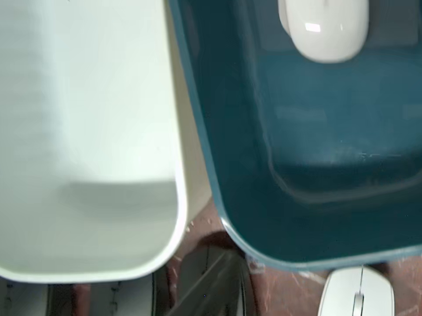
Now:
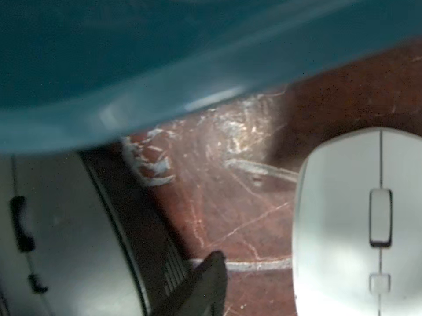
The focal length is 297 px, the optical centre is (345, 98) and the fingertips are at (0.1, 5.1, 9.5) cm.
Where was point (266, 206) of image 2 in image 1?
[304, 293]
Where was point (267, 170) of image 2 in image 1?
[309, 275]
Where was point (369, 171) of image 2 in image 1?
[356, 284]
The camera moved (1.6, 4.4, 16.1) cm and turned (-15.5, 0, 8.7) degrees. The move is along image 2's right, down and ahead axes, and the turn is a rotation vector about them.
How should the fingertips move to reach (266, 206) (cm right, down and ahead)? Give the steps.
In image 1: (304, 293)
Lens distortion: small
Without the rotation = (304, 293) rotated by (15.5, 0, -8.7) degrees = (330, 197)
Parallax in x = 330 - 266 = 64 px
Pixels from centre = 330 - 345 = -15 px
Depth = (focal length · move right - pixels from centre · move ahead) / parallax = (297 · 1.6 - (-15) · 16.1) / 64 = (475.2 - (-241.5)) / 64 = 716.7 / 64 = 11.2 cm
Right of the camera ≈ -3.0 cm
Down from the camera ≈ 3.8 cm
Offset = (right, down, depth) - fingertips = (-3.0, 3.8, 11.2) - (0.1, 5.1, 9.5) = (-3.1, -1.3, 1.7) cm
Between the fingers? no
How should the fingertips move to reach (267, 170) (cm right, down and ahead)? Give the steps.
In image 1: (309, 275)
Lens distortion: small
Without the rotation = (309, 275) rotated by (15.5, 0, -8.7) degrees = (331, 182)
Parallax in x = 331 - 267 = 64 px
Pixels from centre = 331 - 345 = -14 px
Depth = (focal length · move right - pixels from centre · move ahead) / parallax = (297 · 1.6 - (-14) · 16.1) / 64 = (475.2 - (-225.4)) / 64 = 700.6 / 64 = 10.9 cm
Right of the camera = (x - centre x) · depth / focal length = (267 - 345) · 10.9 / 297 = -2.9 cm
Down from the camera = (y - centre y) · depth / focal length = (170 - 98) · 10.9 / 297 = 2.6 cm
Offset = (right, down, depth) - fingertips = (-2.9, 2.6, 10.9) - (0.1, 5.1, 9.5) = (-3.0, -2.5, 1.4) cm
Between the fingers? no
